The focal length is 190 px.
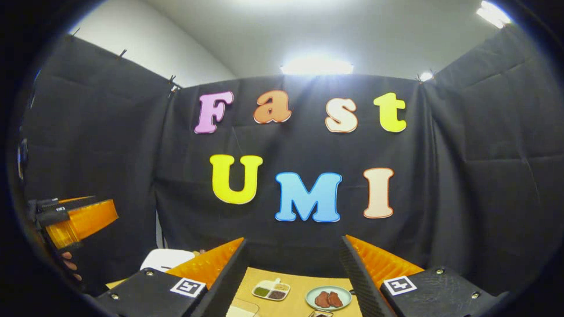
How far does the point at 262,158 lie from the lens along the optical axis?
41.09 inches

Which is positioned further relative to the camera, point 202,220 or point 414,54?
point 414,54

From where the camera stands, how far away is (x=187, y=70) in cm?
224.3

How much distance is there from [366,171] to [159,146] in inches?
53.22

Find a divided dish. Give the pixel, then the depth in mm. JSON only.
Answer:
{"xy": [270, 290], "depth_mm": 630}

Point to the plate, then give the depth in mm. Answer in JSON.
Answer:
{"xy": [329, 298], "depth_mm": 544}

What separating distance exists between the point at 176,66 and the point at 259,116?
2048mm

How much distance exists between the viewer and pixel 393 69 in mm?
2480

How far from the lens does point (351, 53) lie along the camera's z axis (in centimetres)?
235.8

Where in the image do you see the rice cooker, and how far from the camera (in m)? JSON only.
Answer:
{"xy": [168, 259], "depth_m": 0.583}

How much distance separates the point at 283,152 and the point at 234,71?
9.836 ft

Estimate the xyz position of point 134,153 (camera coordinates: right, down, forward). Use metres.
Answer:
(-1.049, -0.048, 1.008)

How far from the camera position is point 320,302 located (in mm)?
520

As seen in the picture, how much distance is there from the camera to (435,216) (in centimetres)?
67.6

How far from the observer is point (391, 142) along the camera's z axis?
3.112 ft

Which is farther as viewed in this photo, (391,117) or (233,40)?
(233,40)

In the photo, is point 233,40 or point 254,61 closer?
point 233,40

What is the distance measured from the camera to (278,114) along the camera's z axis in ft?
3.580

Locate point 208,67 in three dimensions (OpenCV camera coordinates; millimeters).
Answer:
(-1264, -1758, 2629)

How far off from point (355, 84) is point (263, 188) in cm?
96.1
